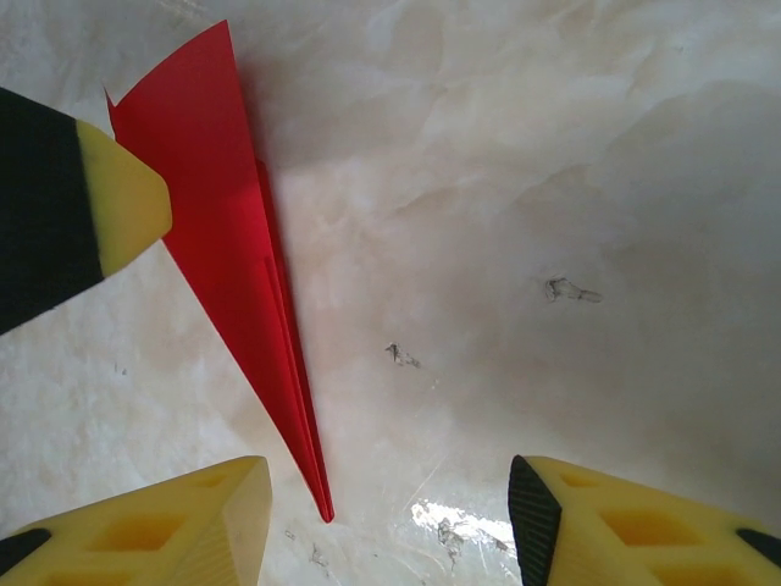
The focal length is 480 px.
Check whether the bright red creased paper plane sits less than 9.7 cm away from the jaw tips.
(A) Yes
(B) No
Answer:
B
